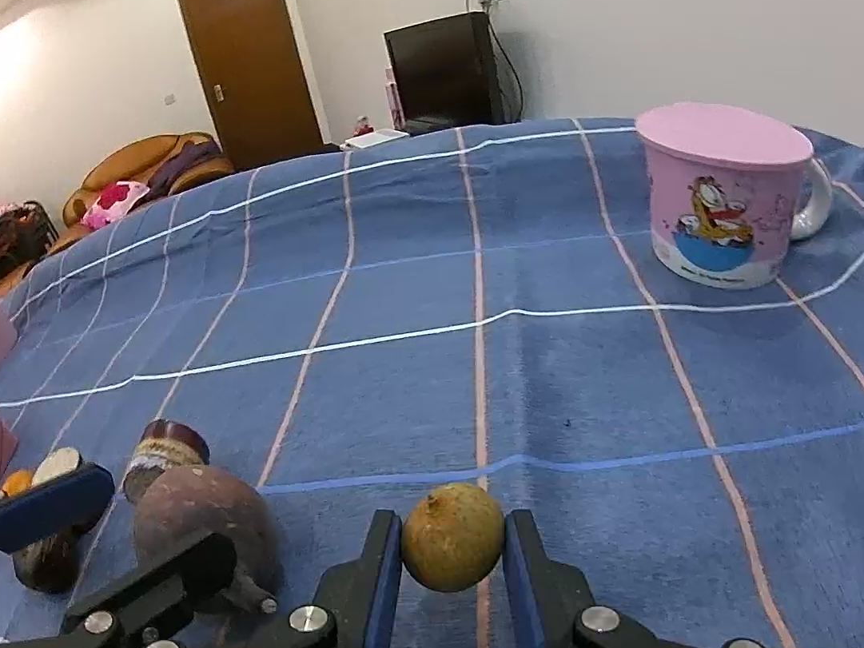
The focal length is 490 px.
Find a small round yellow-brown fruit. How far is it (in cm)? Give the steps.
Pixel: (452, 534)
Edge pixels: (452, 483), (452, 591)
Apparent size = 591 - 483 = 108 px
Actual size ≈ 2.6 cm
Distance = focal length * actual size / apparent size = 490 * 2.6 / 108 = 11.8 cm
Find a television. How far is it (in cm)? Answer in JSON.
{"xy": [443, 61], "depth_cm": 142.0}
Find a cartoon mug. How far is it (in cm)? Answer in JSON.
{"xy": [728, 173], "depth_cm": 18.9}
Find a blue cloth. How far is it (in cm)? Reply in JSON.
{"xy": [271, 288], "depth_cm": 32.2}
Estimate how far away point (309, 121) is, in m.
3.774
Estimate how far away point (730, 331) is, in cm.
20.9
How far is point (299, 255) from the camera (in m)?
0.341
